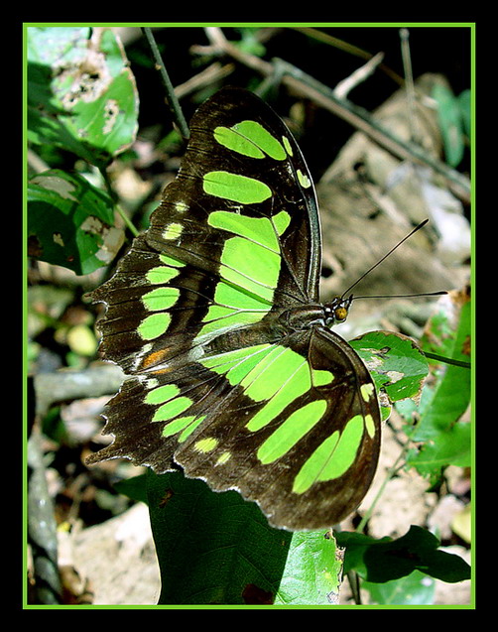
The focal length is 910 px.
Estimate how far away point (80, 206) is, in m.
0.206
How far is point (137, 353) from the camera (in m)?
0.196
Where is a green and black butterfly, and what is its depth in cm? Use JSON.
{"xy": [241, 331], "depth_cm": 19.6}
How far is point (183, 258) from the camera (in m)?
0.199
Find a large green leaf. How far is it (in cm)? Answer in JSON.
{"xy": [233, 550], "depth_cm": 17.9}
